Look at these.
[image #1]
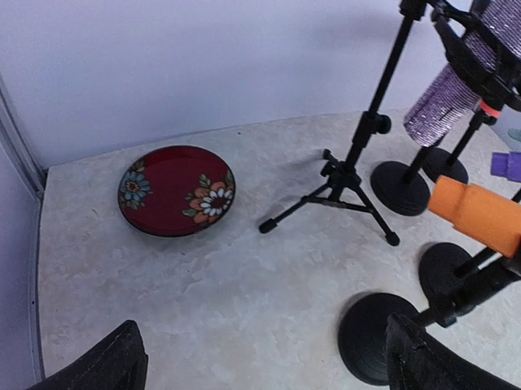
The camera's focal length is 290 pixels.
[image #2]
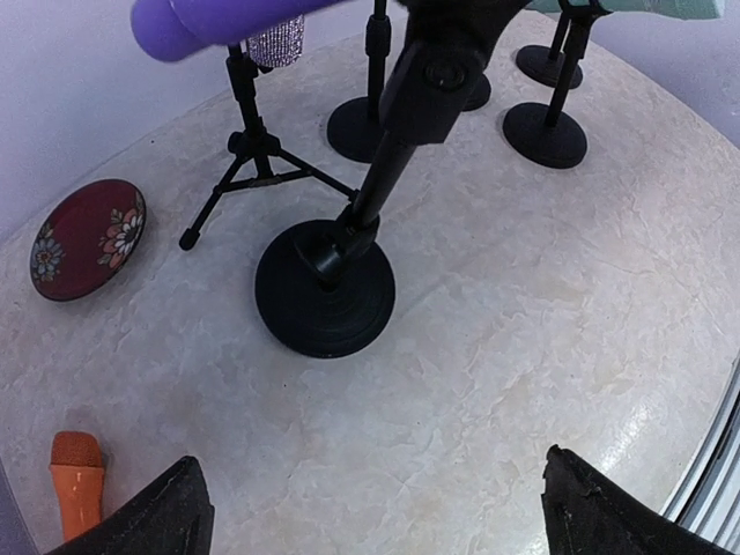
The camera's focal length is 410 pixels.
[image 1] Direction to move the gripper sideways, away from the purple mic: left.
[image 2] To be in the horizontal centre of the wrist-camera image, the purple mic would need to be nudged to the right.
